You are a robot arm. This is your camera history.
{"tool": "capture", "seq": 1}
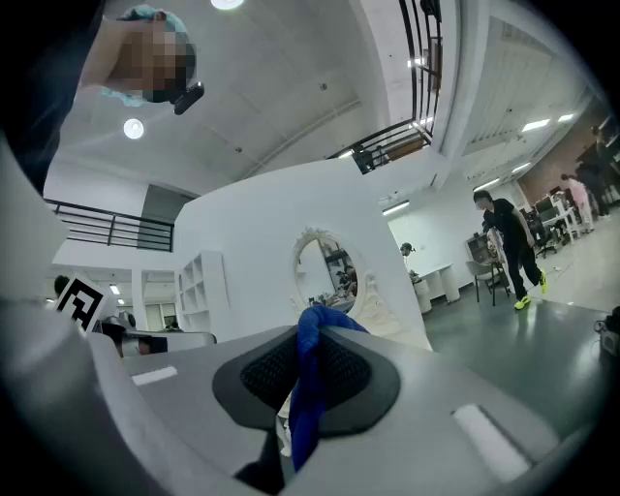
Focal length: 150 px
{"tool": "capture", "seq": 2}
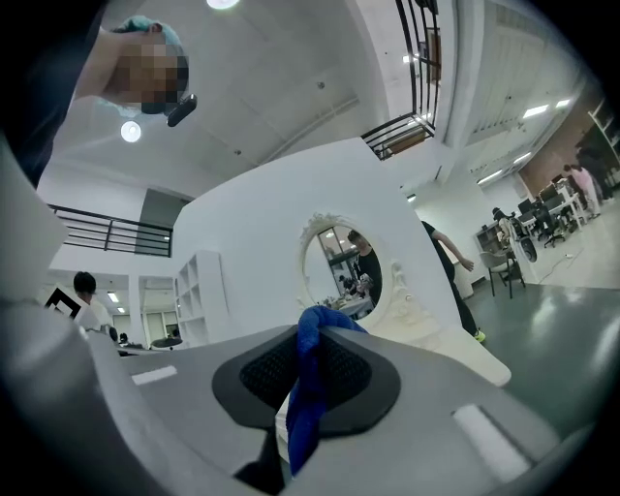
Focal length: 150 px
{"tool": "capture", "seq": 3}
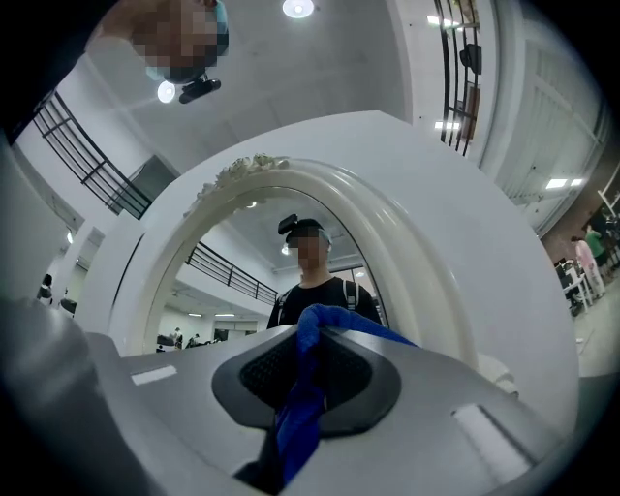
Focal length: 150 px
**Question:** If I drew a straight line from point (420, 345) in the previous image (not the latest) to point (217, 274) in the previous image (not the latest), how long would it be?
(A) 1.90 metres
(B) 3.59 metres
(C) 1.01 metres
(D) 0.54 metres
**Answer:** A

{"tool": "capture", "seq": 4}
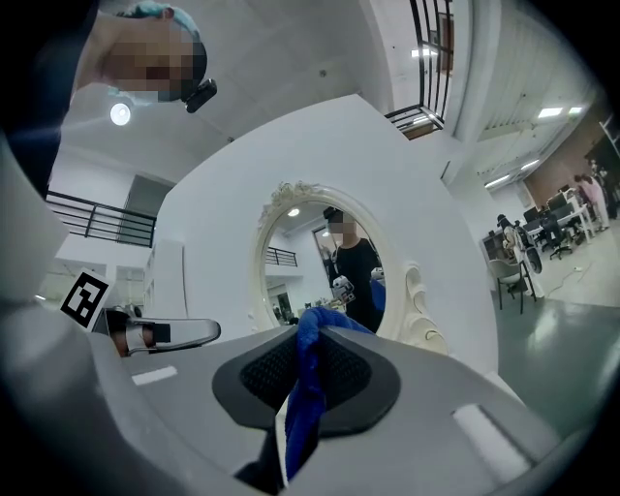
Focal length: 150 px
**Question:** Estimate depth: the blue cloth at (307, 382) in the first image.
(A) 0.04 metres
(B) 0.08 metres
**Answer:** B

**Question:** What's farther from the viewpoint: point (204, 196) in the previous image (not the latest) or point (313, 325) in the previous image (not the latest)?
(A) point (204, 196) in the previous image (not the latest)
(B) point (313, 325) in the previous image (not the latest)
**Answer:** A

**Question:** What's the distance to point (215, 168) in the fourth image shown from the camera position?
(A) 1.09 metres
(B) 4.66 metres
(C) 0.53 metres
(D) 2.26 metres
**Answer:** A

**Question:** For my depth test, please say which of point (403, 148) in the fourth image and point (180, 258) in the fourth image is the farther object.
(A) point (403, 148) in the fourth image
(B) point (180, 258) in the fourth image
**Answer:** B

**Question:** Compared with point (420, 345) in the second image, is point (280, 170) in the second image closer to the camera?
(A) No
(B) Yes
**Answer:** A

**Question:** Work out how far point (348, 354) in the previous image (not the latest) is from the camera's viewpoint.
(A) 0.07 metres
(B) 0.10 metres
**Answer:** A

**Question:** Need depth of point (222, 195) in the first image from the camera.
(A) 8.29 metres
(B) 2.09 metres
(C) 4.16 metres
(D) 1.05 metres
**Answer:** B

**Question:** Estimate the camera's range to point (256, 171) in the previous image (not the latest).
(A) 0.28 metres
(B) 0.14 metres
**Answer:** A

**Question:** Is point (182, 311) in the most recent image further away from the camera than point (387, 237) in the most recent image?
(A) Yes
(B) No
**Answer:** A

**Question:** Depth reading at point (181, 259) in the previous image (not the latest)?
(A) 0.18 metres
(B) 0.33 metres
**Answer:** B

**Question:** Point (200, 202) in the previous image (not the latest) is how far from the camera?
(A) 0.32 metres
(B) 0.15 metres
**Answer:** A

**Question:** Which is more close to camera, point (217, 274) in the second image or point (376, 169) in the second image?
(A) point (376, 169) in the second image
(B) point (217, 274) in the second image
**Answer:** A

